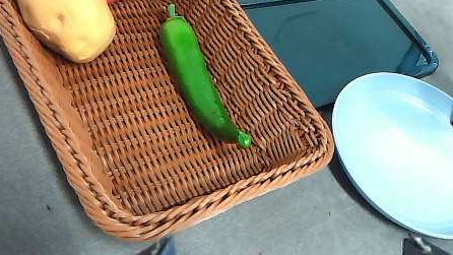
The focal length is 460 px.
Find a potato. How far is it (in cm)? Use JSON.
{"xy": [59, 2], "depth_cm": 34.6}
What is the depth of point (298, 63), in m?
0.505
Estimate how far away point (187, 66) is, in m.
0.394
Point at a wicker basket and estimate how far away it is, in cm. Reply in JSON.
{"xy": [79, 168], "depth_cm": 28.7}
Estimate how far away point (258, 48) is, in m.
0.409
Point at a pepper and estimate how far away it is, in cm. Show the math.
Location: (200, 77)
Endpoints: (181, 91), (210, 75)
Apparent size = √((210 − 181)² + (91 − 75)²) = 33 px
Real size ≈ 2.9 cm
Distance from the camera = focal length × real size ÷ apparent size = 460 × 2.9 ÷ 33 = 40.4 cm
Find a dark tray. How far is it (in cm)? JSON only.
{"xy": [339, 35], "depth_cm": 56.0}
